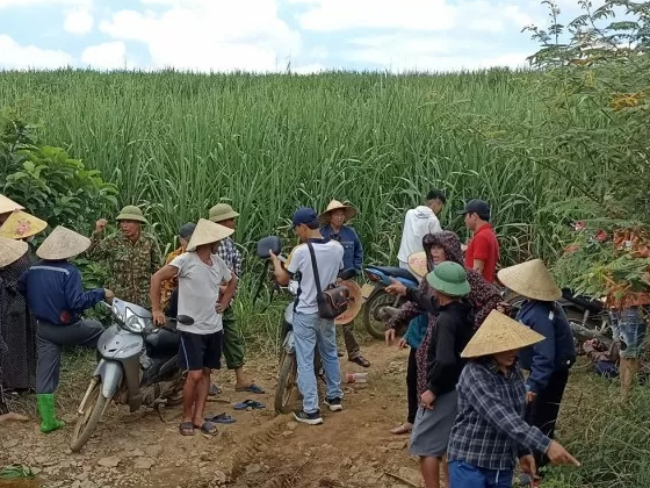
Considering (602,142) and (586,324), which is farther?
(586,324)

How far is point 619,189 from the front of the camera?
17.4 ft

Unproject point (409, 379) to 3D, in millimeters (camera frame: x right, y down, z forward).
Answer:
(579, 943, 6488)

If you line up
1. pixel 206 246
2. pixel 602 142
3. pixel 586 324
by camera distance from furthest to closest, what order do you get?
pixel 586 324, pixel 206 246, pixel 602 142

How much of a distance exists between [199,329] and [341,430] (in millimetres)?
1328

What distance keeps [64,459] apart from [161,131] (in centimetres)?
555

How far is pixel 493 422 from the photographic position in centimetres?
424

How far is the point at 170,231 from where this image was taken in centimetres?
993

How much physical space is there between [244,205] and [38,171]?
95.7 inches

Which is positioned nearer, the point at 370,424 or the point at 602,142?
the point at 602,142

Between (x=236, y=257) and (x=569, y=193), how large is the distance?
8.53 feet

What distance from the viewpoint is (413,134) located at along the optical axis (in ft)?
37.4

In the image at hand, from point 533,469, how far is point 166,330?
11.3 ft

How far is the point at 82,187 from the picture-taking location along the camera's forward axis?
9.07 meters

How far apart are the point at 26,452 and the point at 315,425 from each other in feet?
7.19

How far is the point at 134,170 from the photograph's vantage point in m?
10.5

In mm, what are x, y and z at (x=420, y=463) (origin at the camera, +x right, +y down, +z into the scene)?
(573, 1320, 5606)

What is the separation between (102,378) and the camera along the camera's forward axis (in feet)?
22.0

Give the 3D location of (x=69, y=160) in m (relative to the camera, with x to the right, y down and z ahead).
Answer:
(-2.50, -0.82, 8.88)

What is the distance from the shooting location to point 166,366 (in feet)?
23.7

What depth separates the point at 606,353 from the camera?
327 inches

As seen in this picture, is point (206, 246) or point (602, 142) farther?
point (206, 246)

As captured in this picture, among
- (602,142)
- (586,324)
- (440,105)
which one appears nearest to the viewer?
(602,142)
